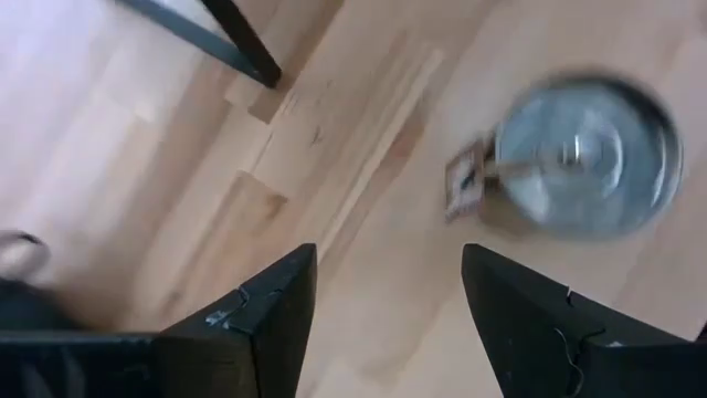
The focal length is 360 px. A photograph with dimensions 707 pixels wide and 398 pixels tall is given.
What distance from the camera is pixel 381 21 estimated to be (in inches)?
10.32

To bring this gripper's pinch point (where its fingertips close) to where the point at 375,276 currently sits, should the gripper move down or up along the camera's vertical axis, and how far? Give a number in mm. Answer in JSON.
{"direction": "down", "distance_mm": 32}

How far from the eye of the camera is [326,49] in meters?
0.268

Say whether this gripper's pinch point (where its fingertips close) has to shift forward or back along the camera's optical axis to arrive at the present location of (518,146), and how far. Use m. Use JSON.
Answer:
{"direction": "forward", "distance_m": 0.055}

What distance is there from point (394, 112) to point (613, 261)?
0.571 feet

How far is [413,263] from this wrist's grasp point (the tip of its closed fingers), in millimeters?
146

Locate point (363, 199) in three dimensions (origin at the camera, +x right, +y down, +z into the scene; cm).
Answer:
(0.5, -0.3, 25.6)

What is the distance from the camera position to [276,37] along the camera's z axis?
275 mm

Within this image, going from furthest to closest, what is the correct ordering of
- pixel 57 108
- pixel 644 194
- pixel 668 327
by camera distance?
pixel 57 108 → pixel 668 327 → pixel 644 194

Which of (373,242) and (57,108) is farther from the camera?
(57,108)

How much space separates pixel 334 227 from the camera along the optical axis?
0.258 metres

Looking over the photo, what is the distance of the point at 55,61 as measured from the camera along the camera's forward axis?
307 millimetres

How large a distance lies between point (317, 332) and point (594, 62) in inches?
10.41

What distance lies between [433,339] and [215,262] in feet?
0.554

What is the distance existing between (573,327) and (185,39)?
325mm

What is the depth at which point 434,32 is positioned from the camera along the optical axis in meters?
0.255

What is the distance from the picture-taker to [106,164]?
0.292 metres

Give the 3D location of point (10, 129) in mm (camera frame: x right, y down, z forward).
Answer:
(-303, -65, 311)

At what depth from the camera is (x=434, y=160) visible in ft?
0.822

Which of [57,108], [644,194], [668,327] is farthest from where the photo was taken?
[57,108]

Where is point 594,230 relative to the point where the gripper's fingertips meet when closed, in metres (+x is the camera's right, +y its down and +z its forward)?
(0.093, -0.007, 0.044)

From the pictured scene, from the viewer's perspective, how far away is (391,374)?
0.250m

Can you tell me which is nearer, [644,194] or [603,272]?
[644,194]

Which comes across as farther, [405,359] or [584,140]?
[405,359]

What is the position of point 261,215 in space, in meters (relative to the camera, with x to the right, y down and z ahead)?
(-0.071, 0.008, 0.267)

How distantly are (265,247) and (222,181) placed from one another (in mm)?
61

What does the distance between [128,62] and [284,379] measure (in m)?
0.321
